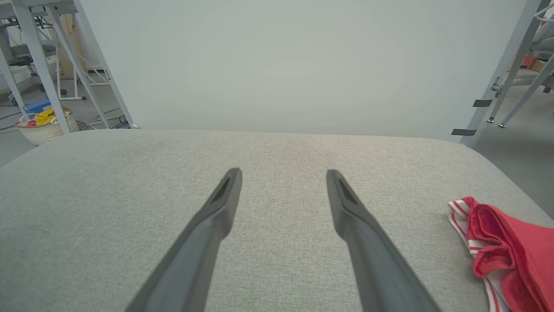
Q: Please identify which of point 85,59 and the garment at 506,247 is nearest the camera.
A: garment at 506,247
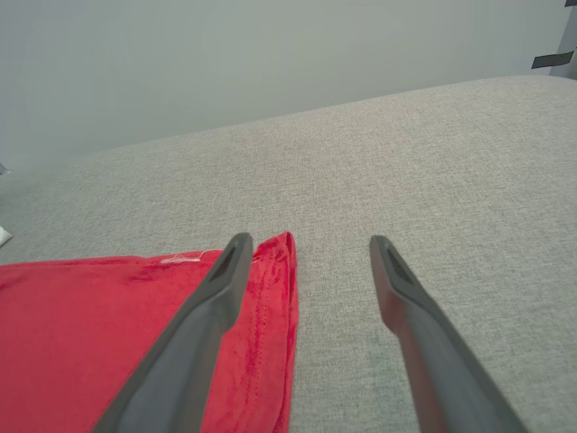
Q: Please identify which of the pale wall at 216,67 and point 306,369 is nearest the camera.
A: point 306,369
